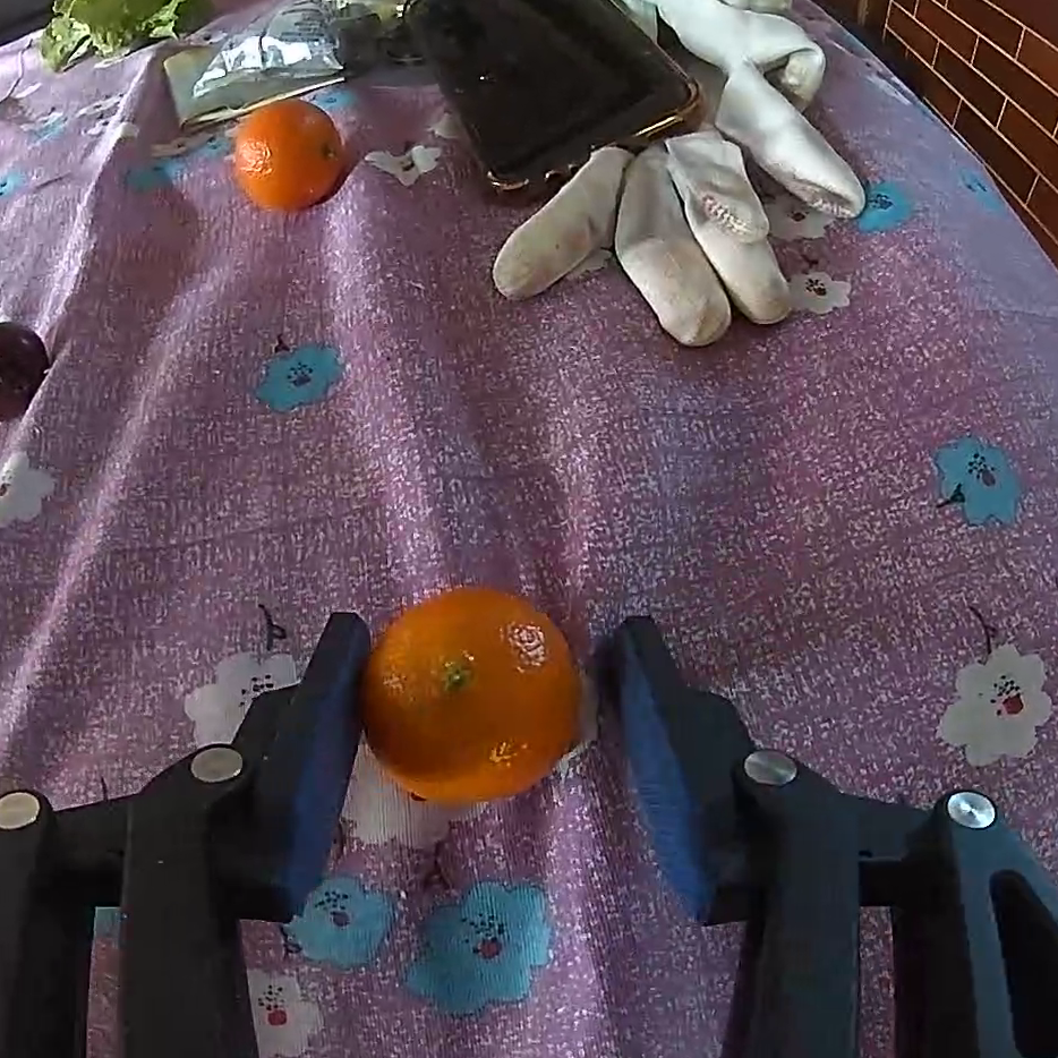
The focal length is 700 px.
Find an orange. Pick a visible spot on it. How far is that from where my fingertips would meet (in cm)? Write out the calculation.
Where the fingertips would meet: pixel (492, 645), depth ~ 12.9 cm
Orange: pixel (471, 694), depth ~ 9.8 cm
Forward = object depth - fingertip depth = 9.8 - 12.9 = -3.1 cm
Right of the fingertips ~ -0.3 cm
Down from the fingertips ~ -0.1 cm
Straight-line distance = sqrt(forward**2 + right**2 + down**2) = sqrt((-3.1)**2 + (-0.3)**2 + (-0.1)**2) = 3.1 cm
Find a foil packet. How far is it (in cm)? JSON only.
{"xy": [259, 69], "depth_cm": 25.7}
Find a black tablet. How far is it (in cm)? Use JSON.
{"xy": [554, 64], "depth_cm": 22.0}
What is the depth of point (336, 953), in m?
0.09
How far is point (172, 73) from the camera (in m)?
0.30
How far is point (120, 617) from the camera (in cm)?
13.3
